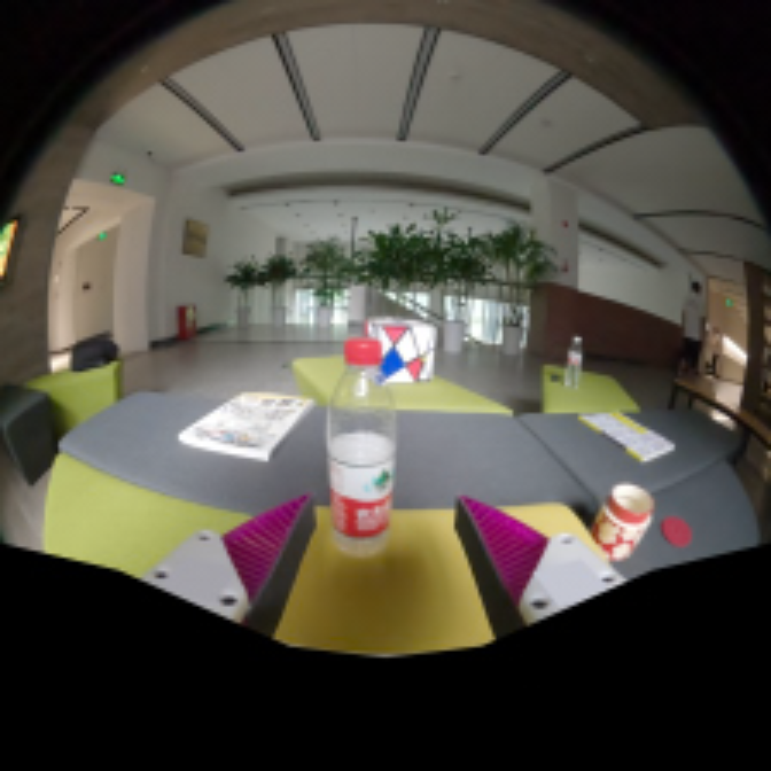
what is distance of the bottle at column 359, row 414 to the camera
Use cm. The depth is 25.0 cm.
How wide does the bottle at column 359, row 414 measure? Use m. Probably around 0.058 m.
